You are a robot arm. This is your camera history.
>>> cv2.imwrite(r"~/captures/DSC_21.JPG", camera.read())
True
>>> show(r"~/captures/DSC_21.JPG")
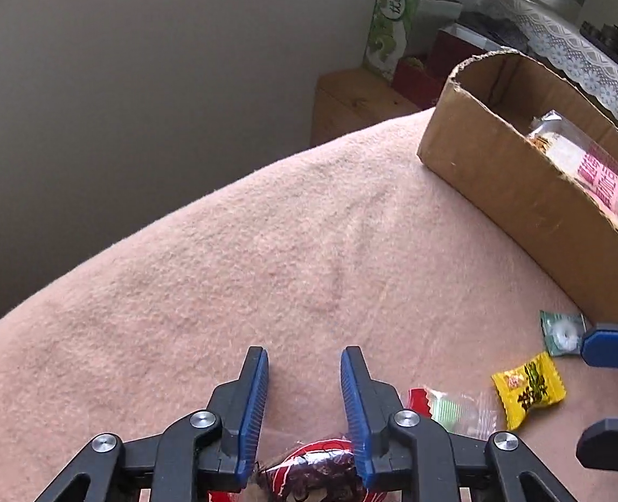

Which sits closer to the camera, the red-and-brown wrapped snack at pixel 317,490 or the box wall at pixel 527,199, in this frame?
The red-and-brown wrapped snack, it seems.
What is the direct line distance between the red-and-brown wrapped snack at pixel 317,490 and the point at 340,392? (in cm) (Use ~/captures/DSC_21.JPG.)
Around 4.7 cm, point to point.
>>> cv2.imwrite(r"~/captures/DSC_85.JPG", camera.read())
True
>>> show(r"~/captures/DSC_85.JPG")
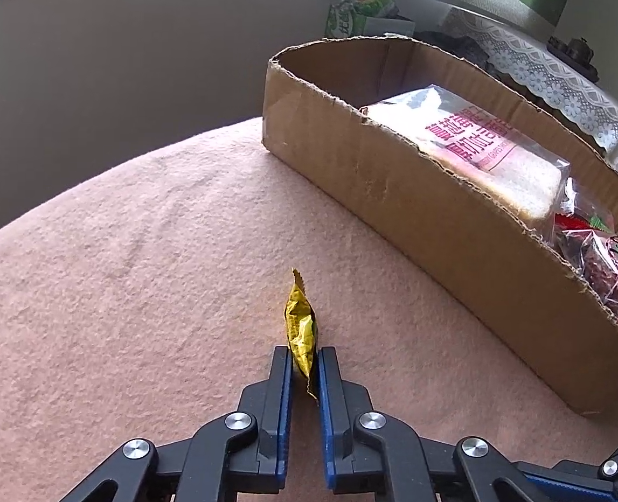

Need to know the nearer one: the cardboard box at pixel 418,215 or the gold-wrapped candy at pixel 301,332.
The gold-wrapped candy, by the look of it.
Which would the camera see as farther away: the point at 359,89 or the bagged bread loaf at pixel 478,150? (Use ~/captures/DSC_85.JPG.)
Looks like the point at 359,89.
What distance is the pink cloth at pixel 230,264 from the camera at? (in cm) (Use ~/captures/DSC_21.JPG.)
Around 14.7 cm.
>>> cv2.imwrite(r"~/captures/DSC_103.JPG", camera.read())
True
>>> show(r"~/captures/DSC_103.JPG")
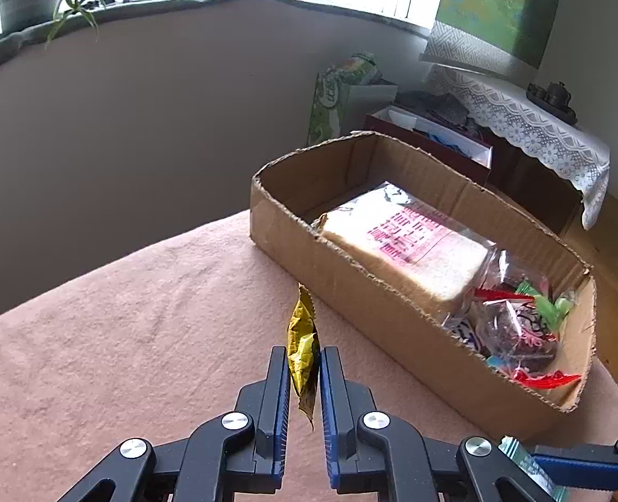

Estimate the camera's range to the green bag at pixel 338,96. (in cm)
The camera is 74.9 cm from the green bag at pixel 338,96.
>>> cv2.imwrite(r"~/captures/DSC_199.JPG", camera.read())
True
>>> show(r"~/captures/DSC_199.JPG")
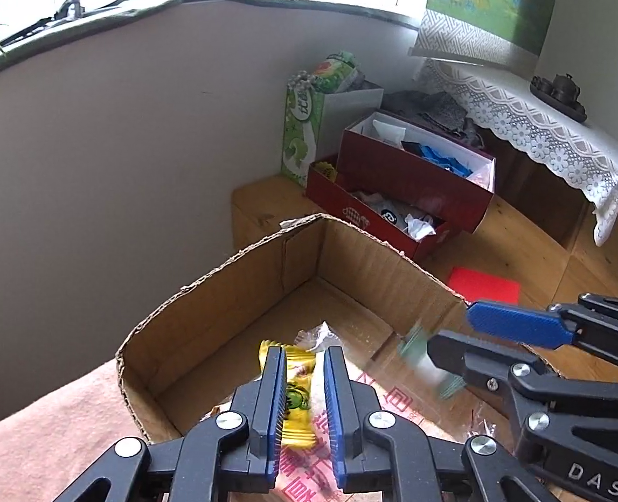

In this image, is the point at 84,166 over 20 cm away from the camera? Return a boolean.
True
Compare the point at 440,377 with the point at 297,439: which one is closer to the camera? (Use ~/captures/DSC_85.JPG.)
The point at 297,439 is in front.
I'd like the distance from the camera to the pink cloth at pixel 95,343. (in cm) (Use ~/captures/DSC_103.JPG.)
It's about 18.1 cm away.
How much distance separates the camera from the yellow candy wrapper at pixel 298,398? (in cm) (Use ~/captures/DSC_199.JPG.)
It's roughly 13.5 cm from the lens.
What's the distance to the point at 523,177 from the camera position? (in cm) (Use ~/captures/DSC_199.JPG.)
106.1 cm from the camera.
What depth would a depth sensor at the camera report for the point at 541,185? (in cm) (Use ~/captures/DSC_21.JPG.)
13.2 cm.
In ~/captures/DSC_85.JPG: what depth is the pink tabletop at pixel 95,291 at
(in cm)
Maybe 12.8 cm.
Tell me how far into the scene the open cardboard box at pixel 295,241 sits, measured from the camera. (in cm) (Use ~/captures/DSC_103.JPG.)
Around 21.4 cm.
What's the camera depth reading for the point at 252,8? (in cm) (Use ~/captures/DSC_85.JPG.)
Its depth is about 52.6 cm.
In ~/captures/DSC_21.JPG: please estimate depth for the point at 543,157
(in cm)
12.2 cm.
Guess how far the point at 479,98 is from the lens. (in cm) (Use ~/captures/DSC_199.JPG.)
Close to 81.8 cm.
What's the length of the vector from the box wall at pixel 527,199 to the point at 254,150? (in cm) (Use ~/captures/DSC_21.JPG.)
About 69.5 cm, straight-line.
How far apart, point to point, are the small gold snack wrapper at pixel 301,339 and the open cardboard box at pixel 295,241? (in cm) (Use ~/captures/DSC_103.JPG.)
Around 10.9 cm.
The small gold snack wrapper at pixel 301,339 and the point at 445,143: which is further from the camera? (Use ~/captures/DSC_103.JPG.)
The point at 445,143, I'd say.
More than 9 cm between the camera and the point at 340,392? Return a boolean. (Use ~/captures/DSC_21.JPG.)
True
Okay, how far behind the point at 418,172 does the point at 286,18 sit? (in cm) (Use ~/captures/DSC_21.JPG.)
33.2 cm behind.
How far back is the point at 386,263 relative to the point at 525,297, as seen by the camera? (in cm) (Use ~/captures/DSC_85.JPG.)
4.7 cm behind.
